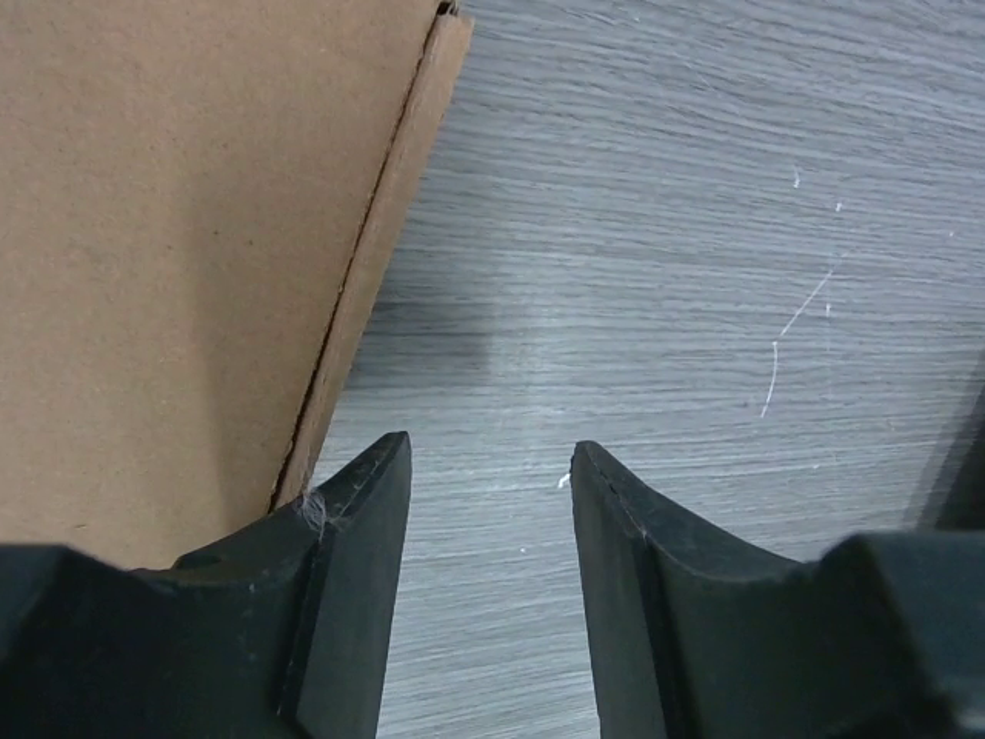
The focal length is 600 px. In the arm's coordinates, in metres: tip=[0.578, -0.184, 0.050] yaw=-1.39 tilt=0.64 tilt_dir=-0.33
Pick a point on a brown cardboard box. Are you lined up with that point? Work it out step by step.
Brown cardboard box: at (213, 160)
Going straight down, the gripper lands at: (452, 400)
Offset right in the image ~ -0.055 m
Offset up in the image ~ 0.065 m
Image right, in the arm's axes = (cos(yaw), sin(yaw)) = (cos(-1.39), sin(-1.39)) = (0.180, -0.984)
Image up, in the arm's axes = (-sin(yaw), cos(yaw)) = (0.984, 0.180)
Move = offset right * image right + offset up * image up = -0.055 * (0.180, -0.984) + 0.065 * (0.984, 0.180) = (0.054, 0.066) m
New position = tip + move = (0.578, -0.184) + (0.054, 0.066) = (0.632, -0.118) m
Length of the move = sqrt(0.054**2 + 0.066**2) = 0.085 m
Lined up (within 0.02 m)? 0.085 >= 0.02, so no
